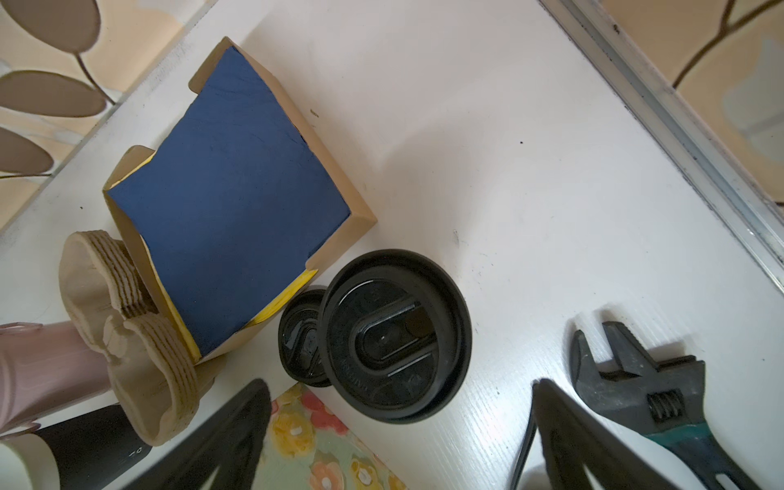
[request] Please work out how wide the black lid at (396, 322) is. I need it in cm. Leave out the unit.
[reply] 8.0
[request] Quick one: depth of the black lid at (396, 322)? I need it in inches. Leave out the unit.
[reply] 5.6
